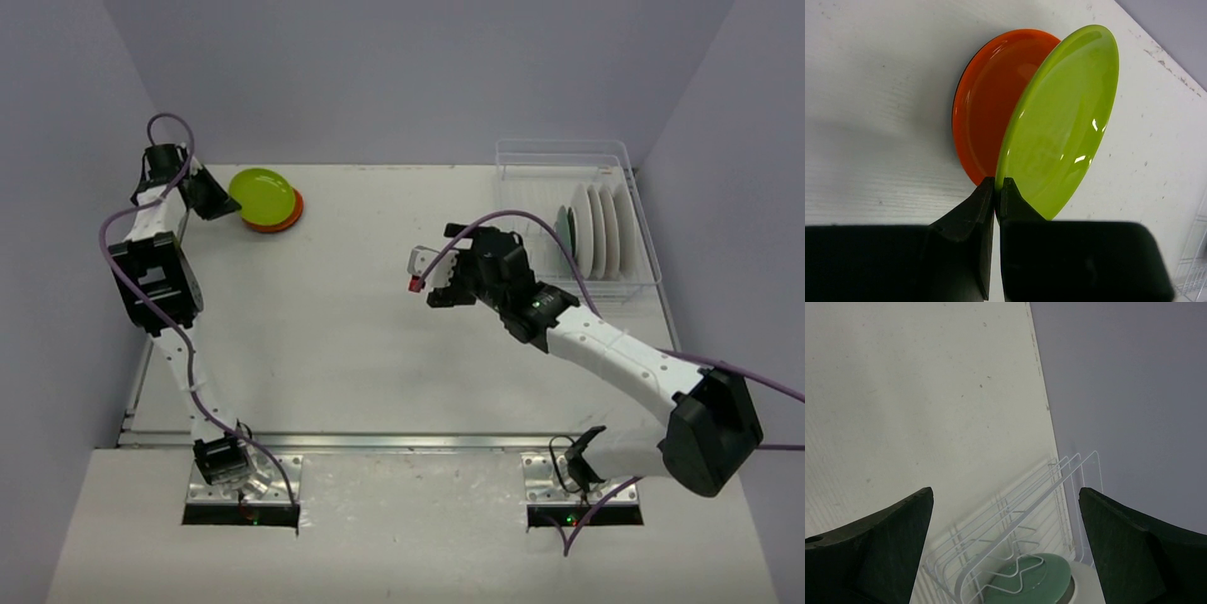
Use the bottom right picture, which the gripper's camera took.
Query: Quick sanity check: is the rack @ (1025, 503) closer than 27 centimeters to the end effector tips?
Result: No
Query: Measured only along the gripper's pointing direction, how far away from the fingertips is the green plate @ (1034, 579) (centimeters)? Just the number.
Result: 2.7
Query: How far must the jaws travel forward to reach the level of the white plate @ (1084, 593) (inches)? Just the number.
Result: 0.2
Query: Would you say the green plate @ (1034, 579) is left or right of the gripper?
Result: right
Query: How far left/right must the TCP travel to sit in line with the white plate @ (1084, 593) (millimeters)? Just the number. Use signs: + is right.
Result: +113
